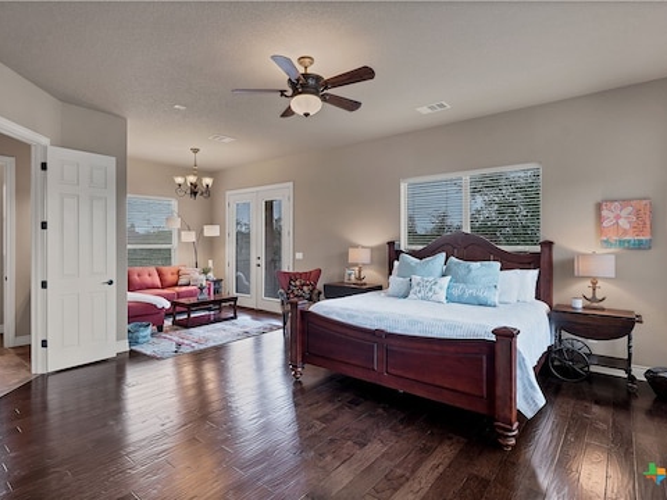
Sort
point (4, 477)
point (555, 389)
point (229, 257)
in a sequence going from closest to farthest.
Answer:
point (4, 477) < point (555, 389) < point (229, 257)

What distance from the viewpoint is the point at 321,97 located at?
10.2ft

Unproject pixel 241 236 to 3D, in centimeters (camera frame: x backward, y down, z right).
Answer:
(-798, -28, -197)

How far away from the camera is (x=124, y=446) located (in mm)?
2467

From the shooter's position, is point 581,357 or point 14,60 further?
point 581,357

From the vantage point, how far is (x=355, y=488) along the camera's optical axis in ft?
6.99

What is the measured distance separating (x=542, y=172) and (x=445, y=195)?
1.16 meters

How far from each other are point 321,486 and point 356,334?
1.47m

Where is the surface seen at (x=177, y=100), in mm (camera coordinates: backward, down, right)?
(-4152, -1658, -1744)

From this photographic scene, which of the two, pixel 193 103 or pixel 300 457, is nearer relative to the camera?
pixel 300 457

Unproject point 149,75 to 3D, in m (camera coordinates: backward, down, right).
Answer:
(-3.50, -1.64, -1.74)

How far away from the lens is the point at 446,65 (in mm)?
3466

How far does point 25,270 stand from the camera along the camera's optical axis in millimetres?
4952

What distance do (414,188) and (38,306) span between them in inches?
190

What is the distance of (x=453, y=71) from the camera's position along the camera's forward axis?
141 inches

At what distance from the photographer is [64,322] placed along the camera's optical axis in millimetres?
3914

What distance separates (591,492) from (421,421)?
3.58 feet

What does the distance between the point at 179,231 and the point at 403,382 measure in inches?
246

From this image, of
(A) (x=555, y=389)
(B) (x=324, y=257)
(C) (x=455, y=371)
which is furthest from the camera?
(B) (x=324, y=257)

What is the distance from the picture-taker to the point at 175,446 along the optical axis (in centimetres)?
249

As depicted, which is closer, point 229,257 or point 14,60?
point 14,60

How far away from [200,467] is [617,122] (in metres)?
4.88

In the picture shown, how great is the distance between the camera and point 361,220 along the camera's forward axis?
6.09 m
